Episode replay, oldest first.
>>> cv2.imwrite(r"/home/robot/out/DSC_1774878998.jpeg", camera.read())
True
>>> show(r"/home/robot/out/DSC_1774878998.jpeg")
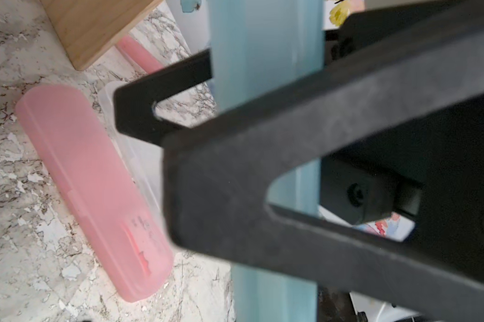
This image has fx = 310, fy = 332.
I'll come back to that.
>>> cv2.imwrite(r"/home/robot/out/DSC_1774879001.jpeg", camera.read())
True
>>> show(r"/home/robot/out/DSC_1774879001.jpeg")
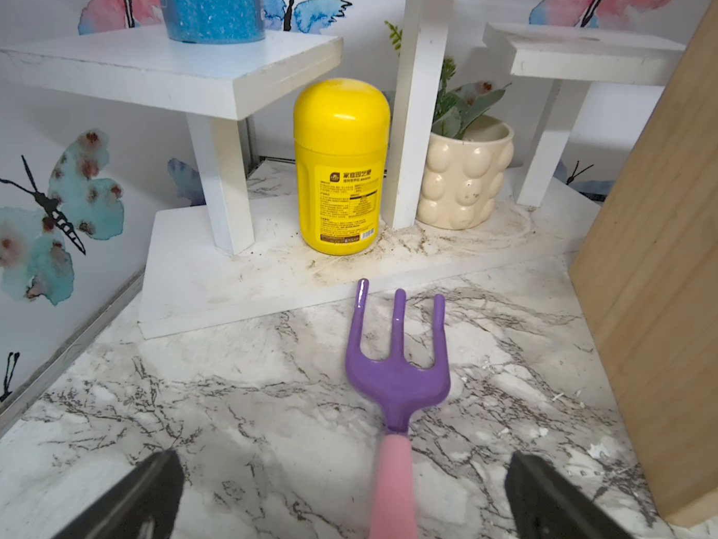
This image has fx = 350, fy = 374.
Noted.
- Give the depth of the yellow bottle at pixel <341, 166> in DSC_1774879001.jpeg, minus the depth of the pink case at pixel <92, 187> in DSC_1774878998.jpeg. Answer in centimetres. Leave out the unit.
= -4.6
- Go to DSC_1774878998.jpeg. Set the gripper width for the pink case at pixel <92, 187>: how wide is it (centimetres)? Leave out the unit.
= 7.5
